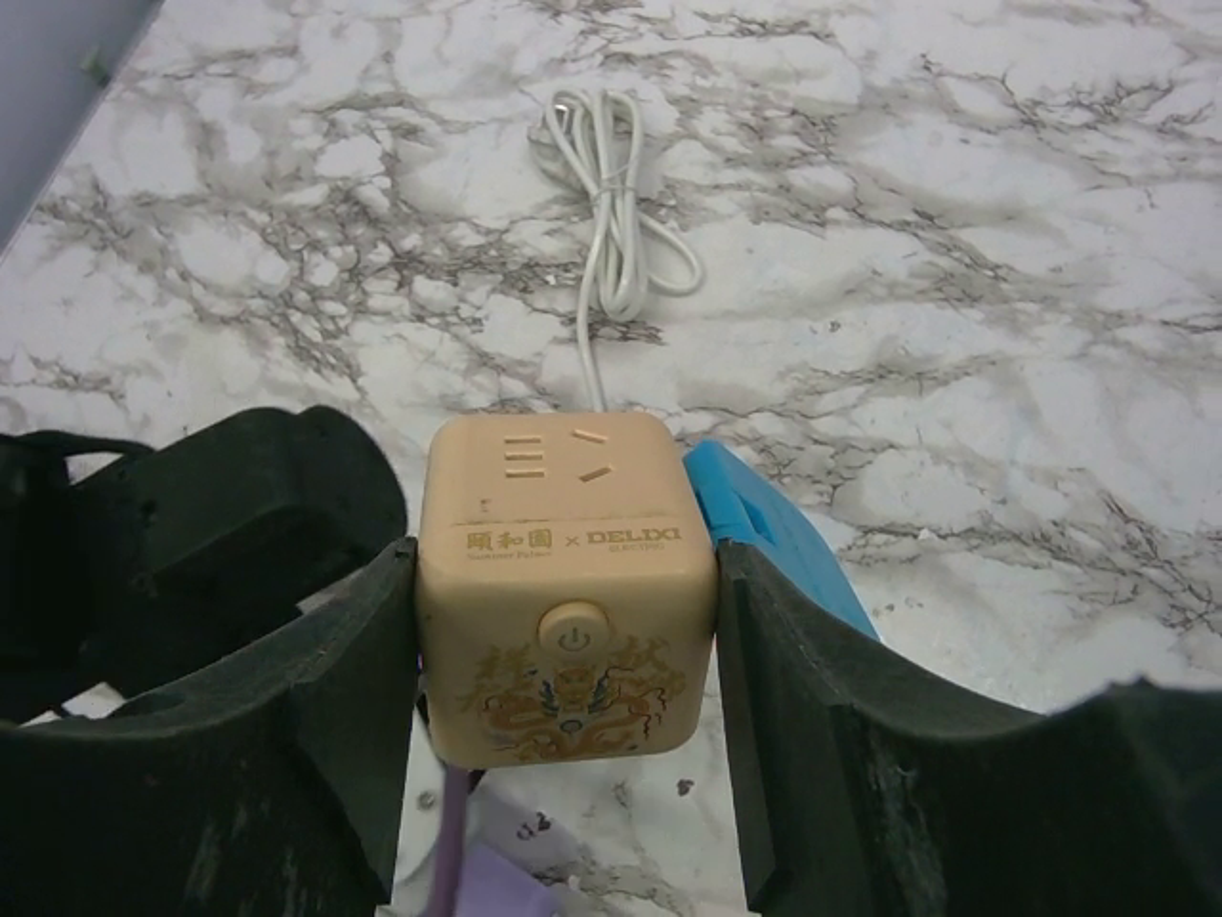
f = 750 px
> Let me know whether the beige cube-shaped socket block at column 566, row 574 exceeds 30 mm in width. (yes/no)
Yes
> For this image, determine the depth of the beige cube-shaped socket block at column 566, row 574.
130 mm
